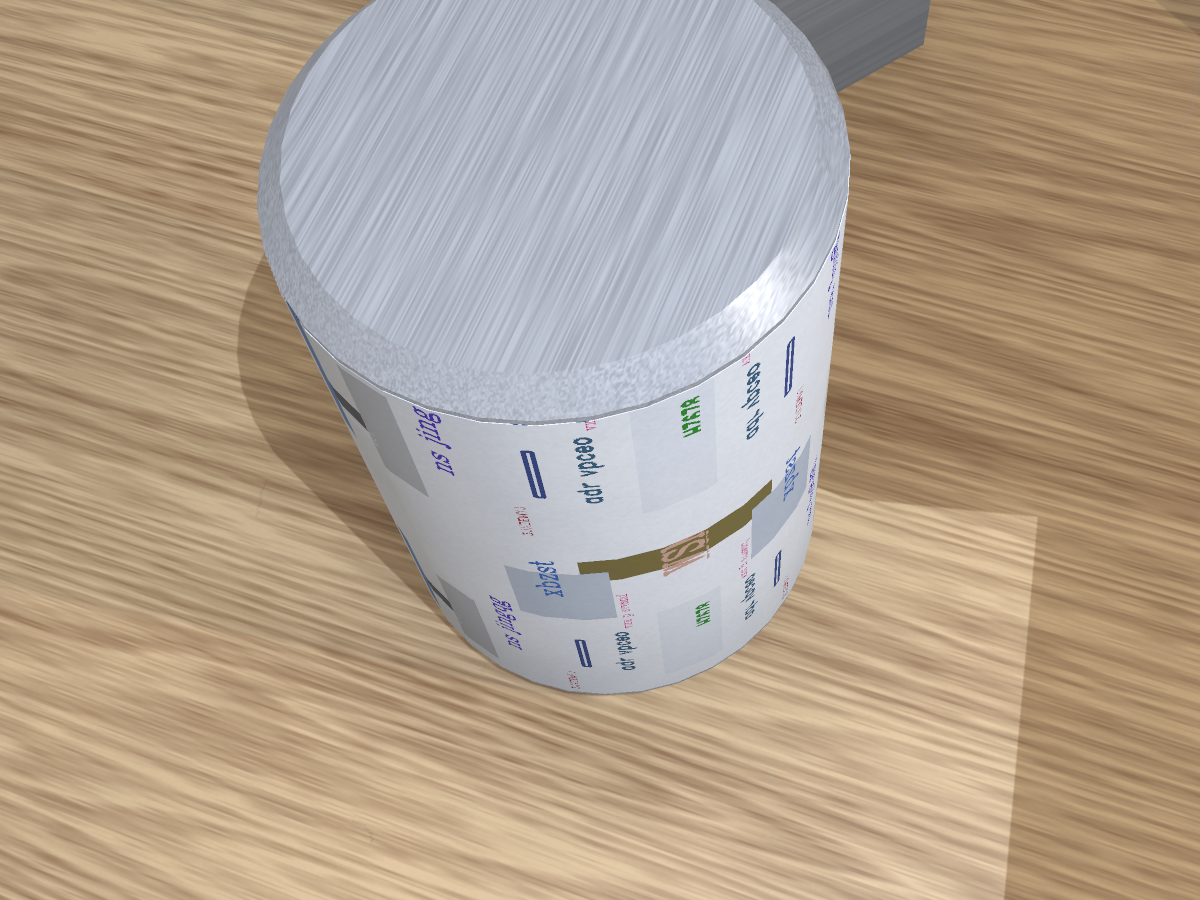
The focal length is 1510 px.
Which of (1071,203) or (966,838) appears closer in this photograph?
(966,838)

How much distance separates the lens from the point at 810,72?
18.7 centimetres

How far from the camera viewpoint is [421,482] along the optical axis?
198 mm

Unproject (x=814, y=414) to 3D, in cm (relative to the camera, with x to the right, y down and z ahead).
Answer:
(3.1, -0.5, 21.5)

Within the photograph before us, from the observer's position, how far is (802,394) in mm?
200

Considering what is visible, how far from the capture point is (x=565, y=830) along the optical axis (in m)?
0.256

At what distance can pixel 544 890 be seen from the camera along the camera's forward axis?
9.92 inches

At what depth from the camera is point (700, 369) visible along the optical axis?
17.2 cm

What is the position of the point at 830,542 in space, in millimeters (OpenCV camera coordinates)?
(42, 17, 276)

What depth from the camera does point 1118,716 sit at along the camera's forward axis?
0.257 metres

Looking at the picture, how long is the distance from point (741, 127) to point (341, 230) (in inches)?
1.96

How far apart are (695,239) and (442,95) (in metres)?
0.039

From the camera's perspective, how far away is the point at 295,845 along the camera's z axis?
259 mm

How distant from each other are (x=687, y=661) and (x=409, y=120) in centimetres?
10.8

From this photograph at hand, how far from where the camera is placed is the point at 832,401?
11.37 inches

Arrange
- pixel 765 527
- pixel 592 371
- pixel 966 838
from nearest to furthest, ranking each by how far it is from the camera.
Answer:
1. pixel 592 371
2. pixel 765 527
3. pixel 966 838

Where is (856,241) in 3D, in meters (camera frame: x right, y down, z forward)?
(0.052, -0.042, 0.305)

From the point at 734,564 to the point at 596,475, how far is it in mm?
50

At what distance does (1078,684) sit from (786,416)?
0.312 feet

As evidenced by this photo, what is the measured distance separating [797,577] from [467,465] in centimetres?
10.4

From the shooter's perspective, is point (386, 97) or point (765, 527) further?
point (765, 527)

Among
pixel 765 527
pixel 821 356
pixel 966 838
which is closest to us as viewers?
pixel 821 356
